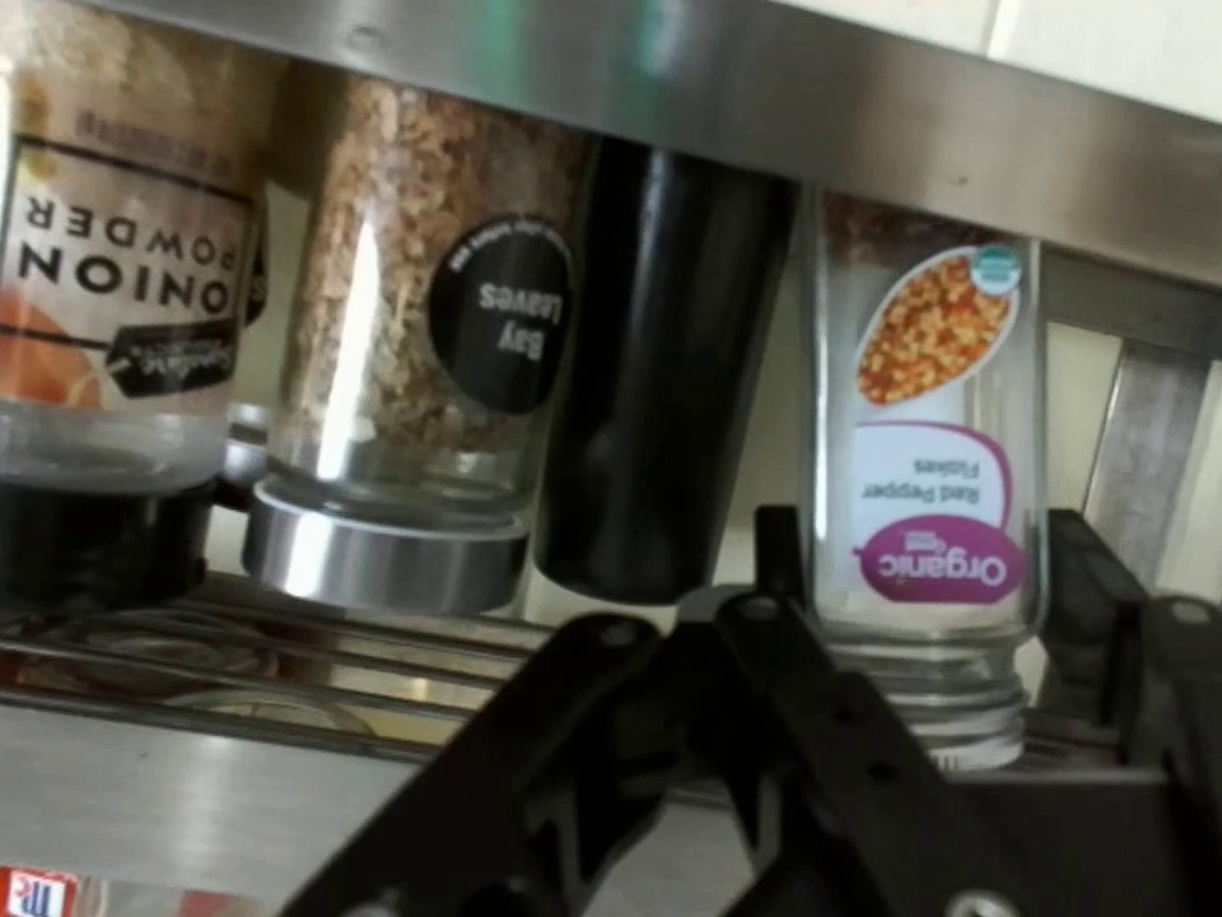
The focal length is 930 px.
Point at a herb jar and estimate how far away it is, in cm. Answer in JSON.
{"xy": [437, 282], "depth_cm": 13.5}
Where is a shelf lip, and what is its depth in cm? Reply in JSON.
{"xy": [754, 84], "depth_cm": 13.6}
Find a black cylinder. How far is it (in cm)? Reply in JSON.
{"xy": [686, 214], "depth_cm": 15.5}
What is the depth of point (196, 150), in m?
0.14
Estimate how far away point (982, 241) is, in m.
0.15
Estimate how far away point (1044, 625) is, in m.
0.16
